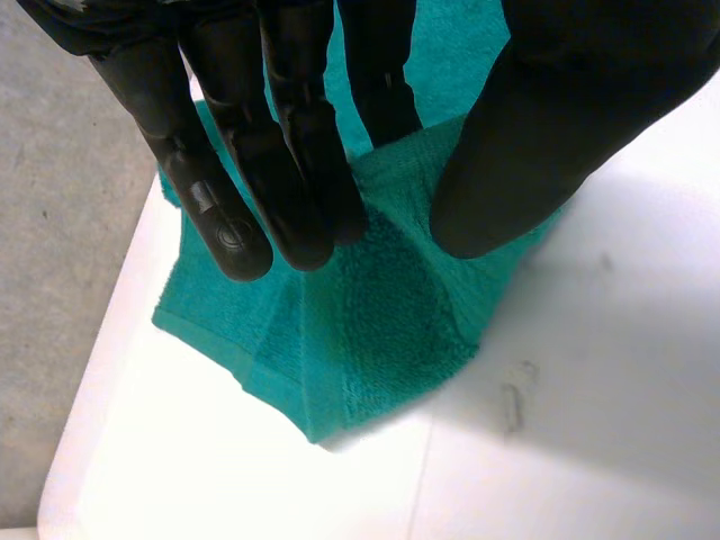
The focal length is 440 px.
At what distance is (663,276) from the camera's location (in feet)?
0.41

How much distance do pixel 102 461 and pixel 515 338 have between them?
1.357ft

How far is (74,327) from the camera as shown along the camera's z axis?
0.55 m

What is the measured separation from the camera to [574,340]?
136 millimetres

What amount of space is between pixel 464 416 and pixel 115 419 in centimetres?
38.3

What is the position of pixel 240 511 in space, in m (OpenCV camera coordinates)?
(-0.064, 0.125, 0.230)

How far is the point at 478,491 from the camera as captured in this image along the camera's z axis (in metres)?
0.14

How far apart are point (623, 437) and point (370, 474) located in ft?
0.32

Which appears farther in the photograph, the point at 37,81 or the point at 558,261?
the point at 37,81

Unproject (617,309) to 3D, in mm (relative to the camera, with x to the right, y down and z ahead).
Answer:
(76, 11, 129)

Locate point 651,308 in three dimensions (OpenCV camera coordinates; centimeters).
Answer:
(8.2, 1.0, 12.3)

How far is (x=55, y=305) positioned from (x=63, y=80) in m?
0.28

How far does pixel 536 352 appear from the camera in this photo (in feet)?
0.47

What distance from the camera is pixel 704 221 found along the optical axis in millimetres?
121

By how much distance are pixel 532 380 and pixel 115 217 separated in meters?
0.59

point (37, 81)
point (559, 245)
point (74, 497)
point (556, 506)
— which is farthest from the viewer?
point (37, 81)

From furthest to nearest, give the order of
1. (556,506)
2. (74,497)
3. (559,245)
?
(74,497) > (559,245) > (556,506)

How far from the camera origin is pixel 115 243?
578 mm

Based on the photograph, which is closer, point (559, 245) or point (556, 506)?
point (556, 506)

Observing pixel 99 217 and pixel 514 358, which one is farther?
pixel 99 217

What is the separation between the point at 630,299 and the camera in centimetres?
12.8

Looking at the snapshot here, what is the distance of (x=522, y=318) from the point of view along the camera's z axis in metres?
0.15
